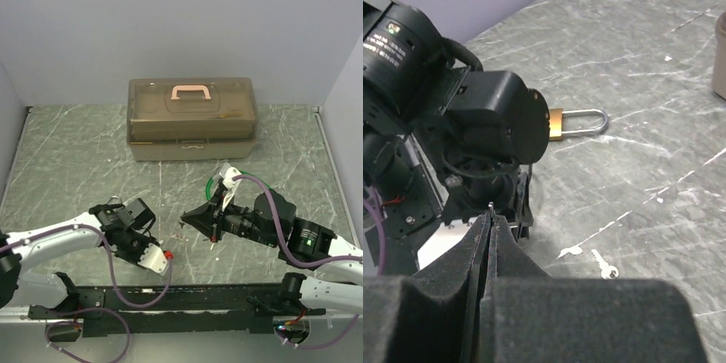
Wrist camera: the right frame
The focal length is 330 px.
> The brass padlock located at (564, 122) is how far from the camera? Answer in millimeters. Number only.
536
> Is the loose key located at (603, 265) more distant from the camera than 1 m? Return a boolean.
False
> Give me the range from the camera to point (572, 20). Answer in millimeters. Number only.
656
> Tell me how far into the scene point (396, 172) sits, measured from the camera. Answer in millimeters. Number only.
478
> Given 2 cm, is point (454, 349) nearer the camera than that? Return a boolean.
False
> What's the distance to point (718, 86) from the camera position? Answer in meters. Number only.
0.49
